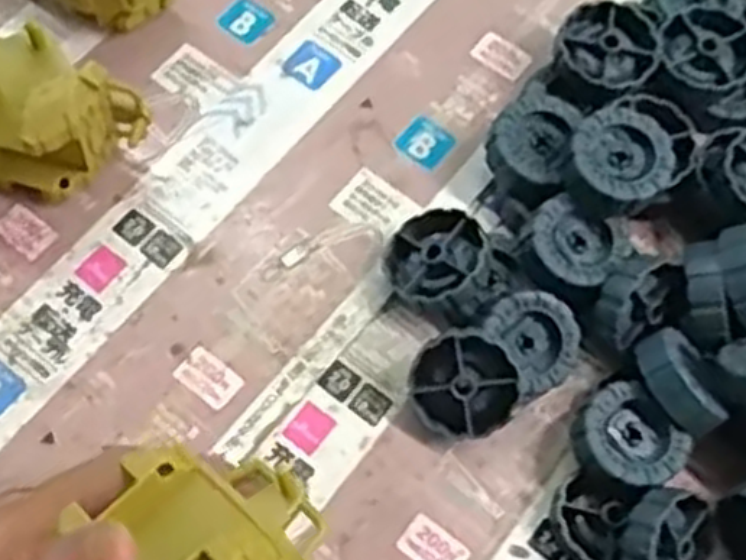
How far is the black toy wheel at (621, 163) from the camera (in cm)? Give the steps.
Opposite edges: (569, 155), (690, 155)
Real size ≈ 4.5 cm
Apparent size = 690 - 569 = 121 px
Focal length ≈ 1010 px
Depth = focal length · real size / apparent size = 1010 · 4.5 / 121 = 37.6 cm
